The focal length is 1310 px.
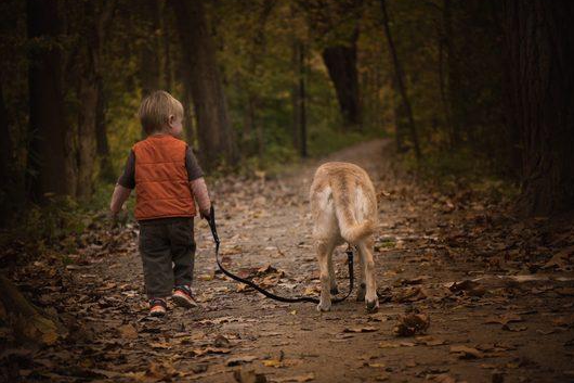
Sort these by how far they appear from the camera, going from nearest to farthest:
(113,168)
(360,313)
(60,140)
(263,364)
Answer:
1. (263,364)
2. (360,313)
3. (60,140)
4. (113,168)

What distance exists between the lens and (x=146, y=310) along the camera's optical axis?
11.7 m

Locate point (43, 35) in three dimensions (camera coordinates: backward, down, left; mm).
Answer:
(-23117, -2762, 4307)

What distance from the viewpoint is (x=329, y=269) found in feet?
40.2

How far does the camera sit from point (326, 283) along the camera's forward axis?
10895 mm

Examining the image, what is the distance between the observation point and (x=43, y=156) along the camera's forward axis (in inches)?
949

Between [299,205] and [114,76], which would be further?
[114,76]

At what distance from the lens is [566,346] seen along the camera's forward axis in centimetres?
795

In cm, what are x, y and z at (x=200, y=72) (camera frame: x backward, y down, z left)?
(-4120, -376, 272)

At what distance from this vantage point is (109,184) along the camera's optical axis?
108ft

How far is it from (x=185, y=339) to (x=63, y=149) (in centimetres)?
1613

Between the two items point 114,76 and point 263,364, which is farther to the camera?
point 114,76

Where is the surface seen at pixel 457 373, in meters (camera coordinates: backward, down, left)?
(-7.36, 1.03, -0.96)

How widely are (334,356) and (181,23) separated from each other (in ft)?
108

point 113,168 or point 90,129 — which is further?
point 113,168

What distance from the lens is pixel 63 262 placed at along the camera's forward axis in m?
16.4

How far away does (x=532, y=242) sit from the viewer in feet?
47.8

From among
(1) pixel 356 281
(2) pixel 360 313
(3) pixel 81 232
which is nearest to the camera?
(2) pixel 360 313

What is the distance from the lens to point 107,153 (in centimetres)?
3647

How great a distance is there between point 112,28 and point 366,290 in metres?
24.9

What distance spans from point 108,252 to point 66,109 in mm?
10356

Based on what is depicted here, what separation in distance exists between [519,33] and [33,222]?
8.18 metres

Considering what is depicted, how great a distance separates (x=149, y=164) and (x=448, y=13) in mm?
22323
